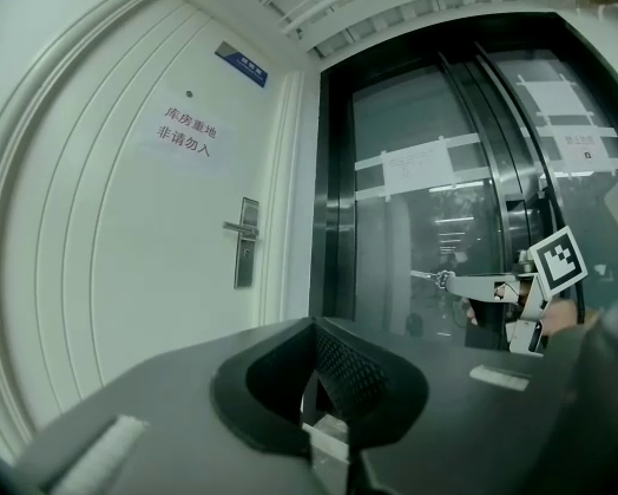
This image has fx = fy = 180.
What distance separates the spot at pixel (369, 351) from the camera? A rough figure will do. 7 cm
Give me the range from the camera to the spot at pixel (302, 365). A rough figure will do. 10 cm
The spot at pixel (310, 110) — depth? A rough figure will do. 90 cm
